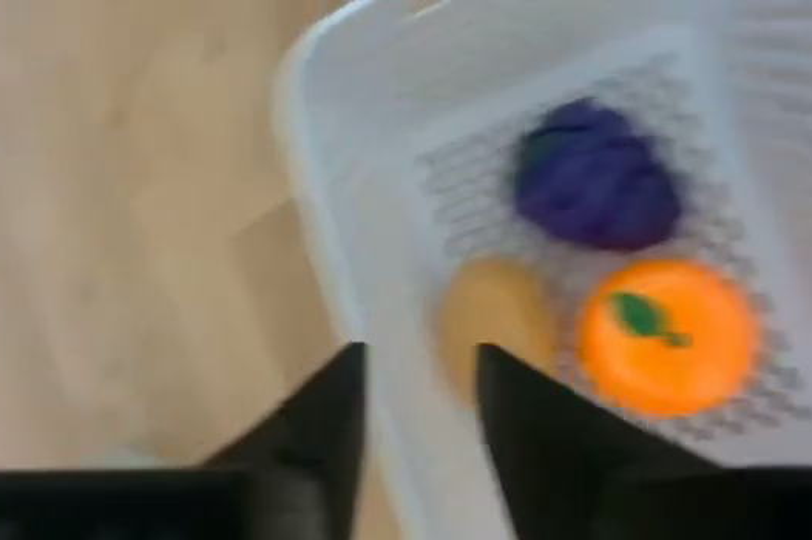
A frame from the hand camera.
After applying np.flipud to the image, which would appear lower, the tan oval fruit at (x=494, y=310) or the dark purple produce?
the dark purple produce
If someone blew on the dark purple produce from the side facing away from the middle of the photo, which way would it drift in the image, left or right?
left
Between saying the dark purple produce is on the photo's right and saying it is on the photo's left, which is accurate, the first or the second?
the first
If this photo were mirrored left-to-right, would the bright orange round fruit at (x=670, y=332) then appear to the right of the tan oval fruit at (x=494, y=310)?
no
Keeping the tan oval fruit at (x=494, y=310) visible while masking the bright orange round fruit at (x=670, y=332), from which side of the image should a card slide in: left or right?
right
